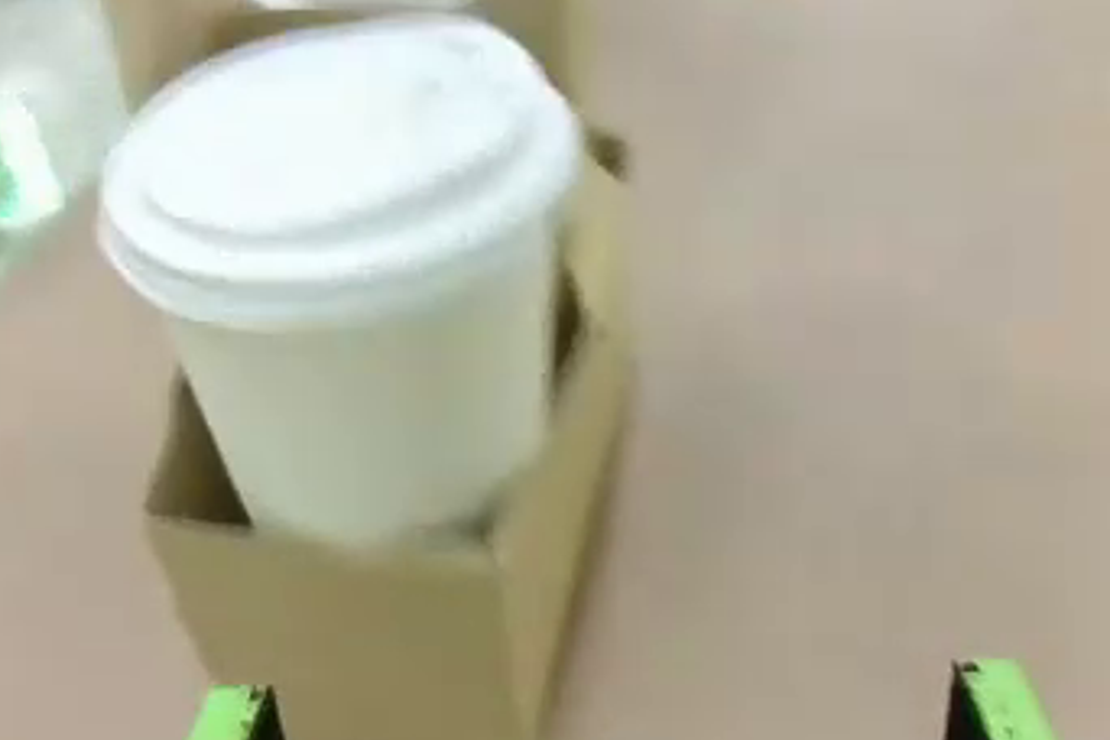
If an object sitting exactly at the photo's centre swapped places with the white plastic lid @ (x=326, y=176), which way would the white plastic lid move, right or left?
A. left B. right
B
For someone being photographed and looking back at this camera, is the white plastic lid on their right or left?
A. left B. right
B
